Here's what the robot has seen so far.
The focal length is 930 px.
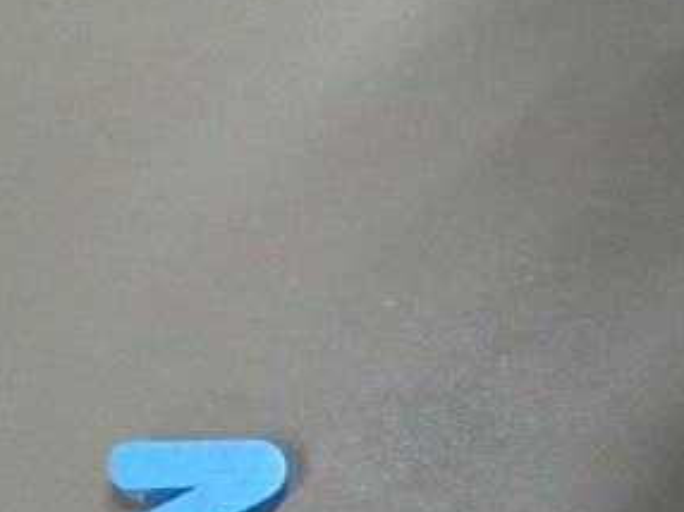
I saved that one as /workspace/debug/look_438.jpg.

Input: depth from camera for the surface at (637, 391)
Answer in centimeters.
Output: 18.1 centimetres
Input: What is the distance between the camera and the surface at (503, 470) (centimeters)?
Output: 17.3 centimetres
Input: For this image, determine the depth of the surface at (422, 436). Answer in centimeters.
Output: 17.6 centimetres
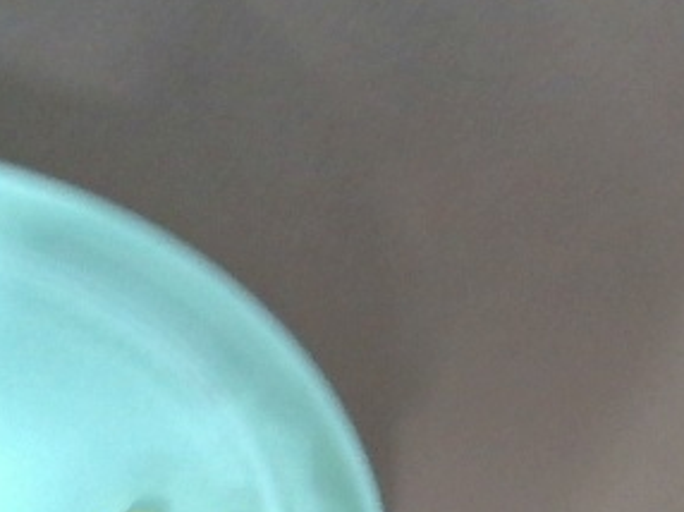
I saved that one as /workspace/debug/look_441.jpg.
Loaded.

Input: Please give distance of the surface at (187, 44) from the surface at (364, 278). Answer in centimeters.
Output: 6.0 centimetres
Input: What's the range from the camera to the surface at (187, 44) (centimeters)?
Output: 18.0 centimetres
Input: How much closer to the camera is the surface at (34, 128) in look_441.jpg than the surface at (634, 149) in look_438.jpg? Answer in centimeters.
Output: 3.6 centimetres
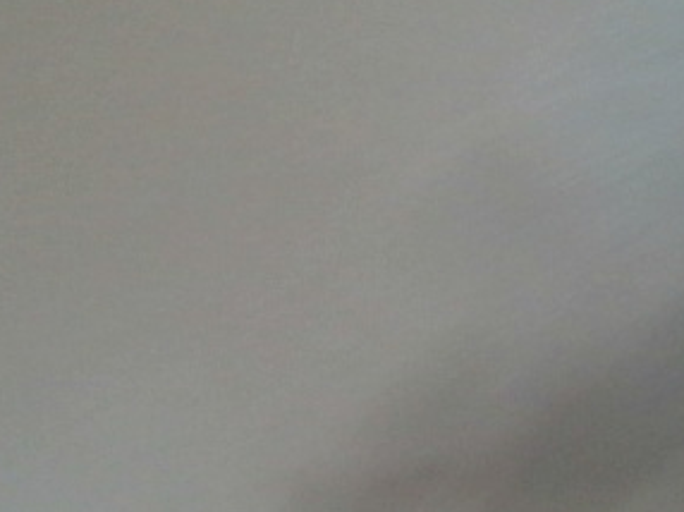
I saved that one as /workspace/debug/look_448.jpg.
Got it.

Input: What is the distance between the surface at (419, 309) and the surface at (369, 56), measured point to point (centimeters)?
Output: 6.8 centimetres
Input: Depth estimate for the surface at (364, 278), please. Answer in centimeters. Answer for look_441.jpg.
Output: 20.0 centimetres
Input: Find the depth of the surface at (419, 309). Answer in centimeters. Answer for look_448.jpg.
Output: 23.4 centimetres
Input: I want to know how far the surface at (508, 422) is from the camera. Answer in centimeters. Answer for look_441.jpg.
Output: 22.0 centimetres
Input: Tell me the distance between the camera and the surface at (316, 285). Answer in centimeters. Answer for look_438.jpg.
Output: 19.2 centimetres
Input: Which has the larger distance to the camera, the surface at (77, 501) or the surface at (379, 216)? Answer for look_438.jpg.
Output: the surface at (379, 216)
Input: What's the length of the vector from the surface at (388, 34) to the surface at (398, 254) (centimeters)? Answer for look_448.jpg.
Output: 5.9 centimetres
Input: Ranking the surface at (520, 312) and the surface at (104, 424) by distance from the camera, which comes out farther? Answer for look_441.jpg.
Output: the surface at (520, 312)
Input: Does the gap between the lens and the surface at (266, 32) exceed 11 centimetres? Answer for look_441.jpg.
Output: yes
